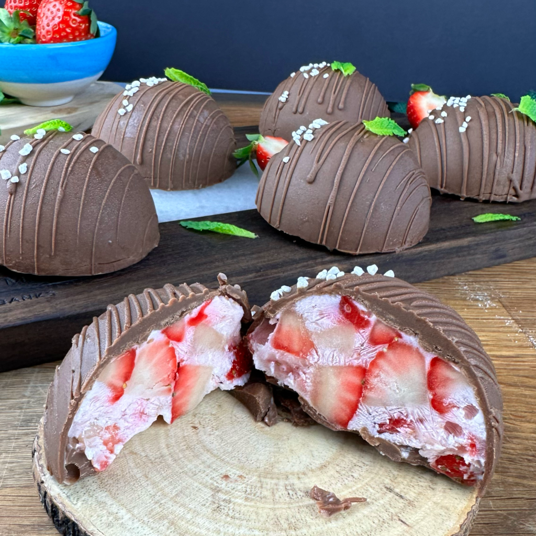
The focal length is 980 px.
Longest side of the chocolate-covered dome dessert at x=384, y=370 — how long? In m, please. Looks like 0.073 meters.
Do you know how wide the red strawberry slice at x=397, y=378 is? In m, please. I'd say 0.018 meters.
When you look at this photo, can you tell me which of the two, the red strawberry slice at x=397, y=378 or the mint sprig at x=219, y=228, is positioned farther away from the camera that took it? It's the mint sprig.
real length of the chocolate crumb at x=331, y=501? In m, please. Estimated 0.014 meters.
